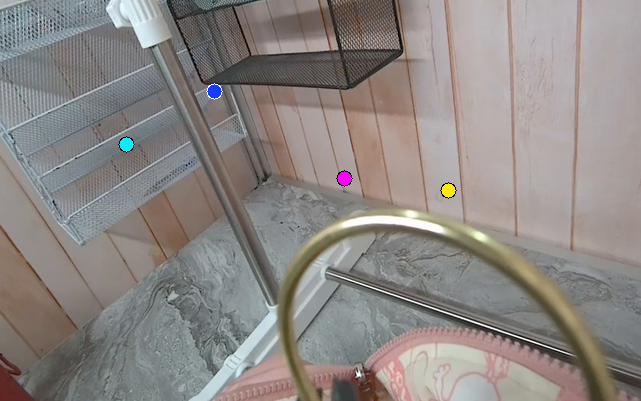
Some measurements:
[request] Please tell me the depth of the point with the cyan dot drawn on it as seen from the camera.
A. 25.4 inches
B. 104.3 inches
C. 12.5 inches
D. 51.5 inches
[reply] A
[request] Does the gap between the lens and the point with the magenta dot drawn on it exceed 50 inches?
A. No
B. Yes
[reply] A
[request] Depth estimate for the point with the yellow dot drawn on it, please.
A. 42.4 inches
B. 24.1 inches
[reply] B
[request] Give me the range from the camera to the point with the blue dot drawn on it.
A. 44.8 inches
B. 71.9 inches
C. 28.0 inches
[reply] C
